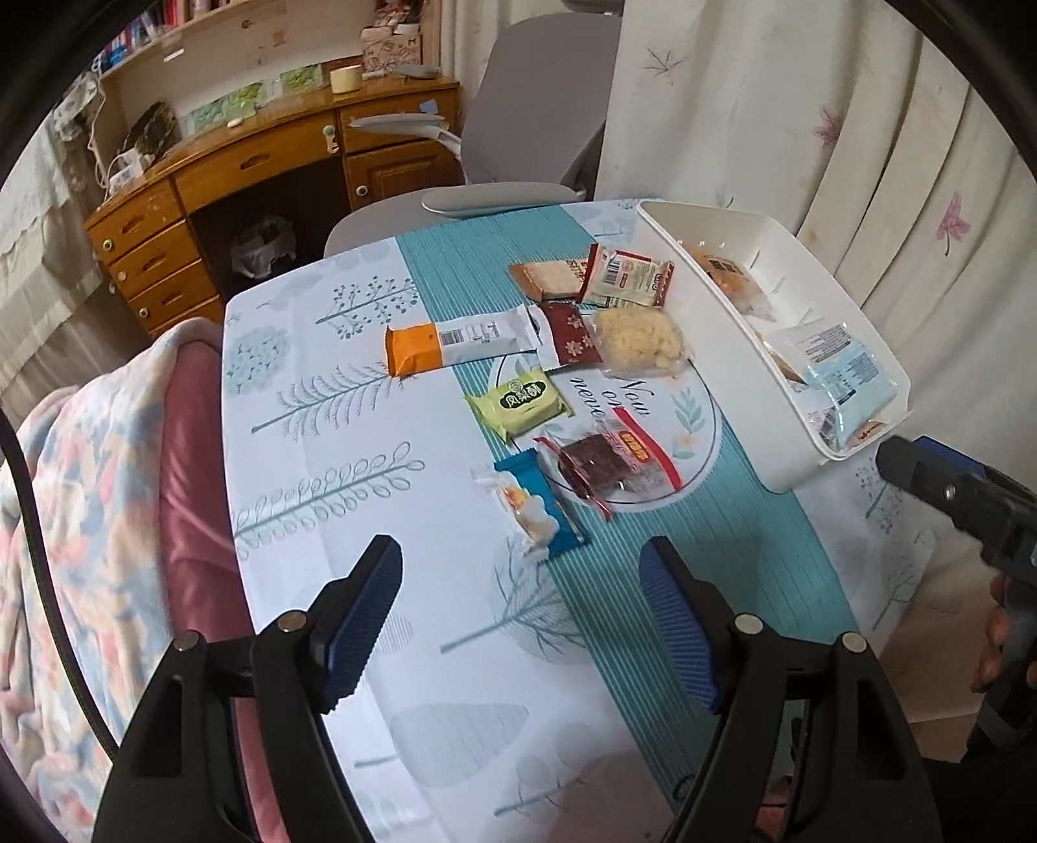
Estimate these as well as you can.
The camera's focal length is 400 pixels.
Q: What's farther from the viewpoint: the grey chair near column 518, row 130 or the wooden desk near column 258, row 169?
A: Farther: the wooden desk
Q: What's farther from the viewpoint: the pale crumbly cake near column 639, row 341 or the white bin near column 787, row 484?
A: Farther: the pale crumbly cake
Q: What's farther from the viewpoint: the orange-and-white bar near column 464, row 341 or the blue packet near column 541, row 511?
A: Farther: the orange-and-white bar
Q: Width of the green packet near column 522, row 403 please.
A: Somewhere near 4.2 cm.
